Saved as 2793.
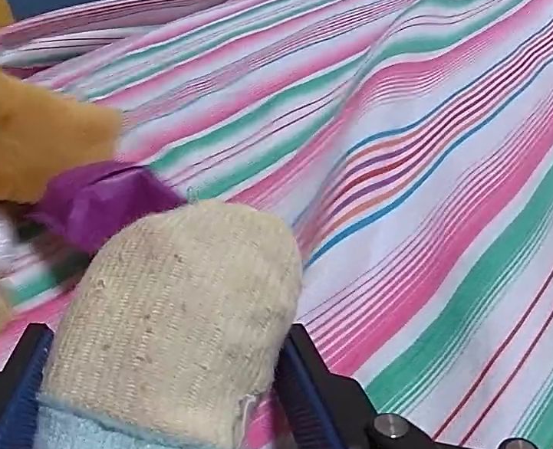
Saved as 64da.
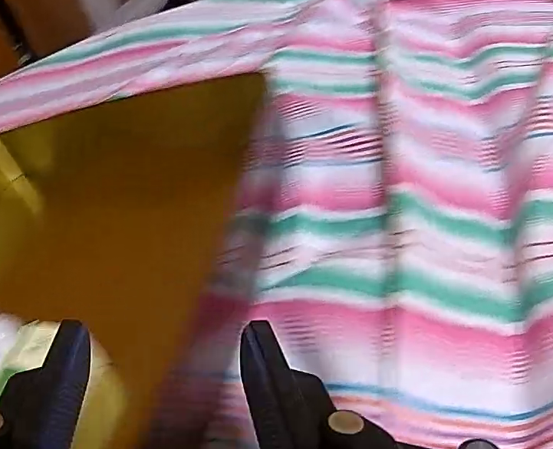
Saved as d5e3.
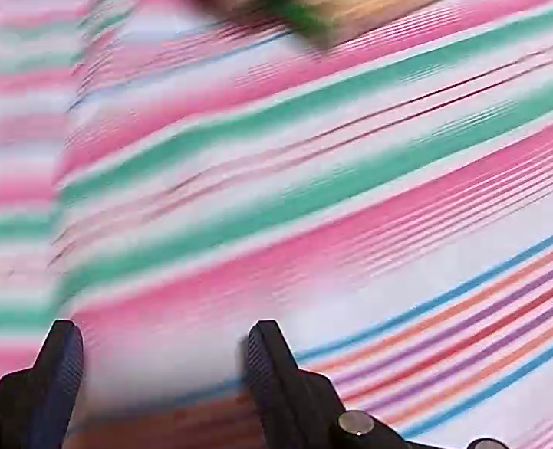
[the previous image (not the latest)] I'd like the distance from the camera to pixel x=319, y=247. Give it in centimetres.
about 23.9 cm

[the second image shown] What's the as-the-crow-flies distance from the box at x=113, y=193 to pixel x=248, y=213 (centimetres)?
about 16.3 cm

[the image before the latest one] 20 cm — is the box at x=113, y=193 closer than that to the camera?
nope

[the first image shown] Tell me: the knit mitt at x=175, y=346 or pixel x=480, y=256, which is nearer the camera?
the knit mitt at x=175, y=346

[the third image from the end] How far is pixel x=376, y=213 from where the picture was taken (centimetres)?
about 17.9 cm

